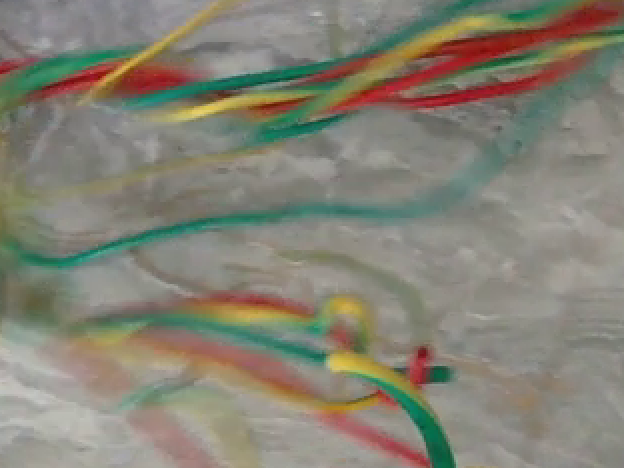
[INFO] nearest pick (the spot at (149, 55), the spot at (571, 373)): spot at (571, 373)
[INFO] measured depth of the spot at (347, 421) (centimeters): 20.9
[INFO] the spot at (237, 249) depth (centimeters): 23.4
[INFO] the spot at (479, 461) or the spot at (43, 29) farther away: spot at (43, 29)
